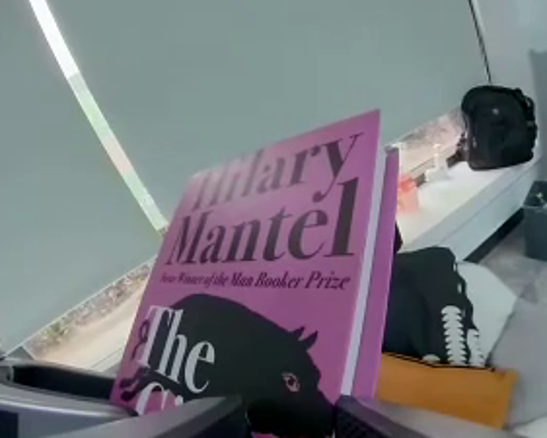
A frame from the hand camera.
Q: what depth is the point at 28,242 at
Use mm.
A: Around 763 mm.
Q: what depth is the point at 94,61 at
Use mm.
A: Around 736 mm.
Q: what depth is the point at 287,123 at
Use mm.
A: Around 990 mm.
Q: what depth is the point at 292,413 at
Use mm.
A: Around 98 mm.
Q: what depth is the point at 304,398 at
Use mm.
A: Around 98 mm.
